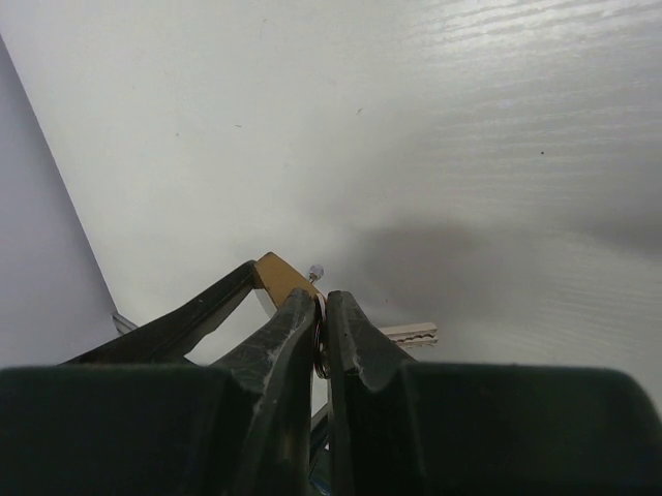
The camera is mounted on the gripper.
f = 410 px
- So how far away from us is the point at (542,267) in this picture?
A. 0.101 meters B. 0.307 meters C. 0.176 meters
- C
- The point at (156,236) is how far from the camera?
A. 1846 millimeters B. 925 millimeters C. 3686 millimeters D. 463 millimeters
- D
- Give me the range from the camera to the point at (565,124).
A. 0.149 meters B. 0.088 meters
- A
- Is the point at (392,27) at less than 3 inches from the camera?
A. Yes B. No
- B
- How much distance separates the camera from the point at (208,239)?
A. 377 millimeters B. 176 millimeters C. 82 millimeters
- A
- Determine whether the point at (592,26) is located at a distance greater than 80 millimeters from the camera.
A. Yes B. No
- A
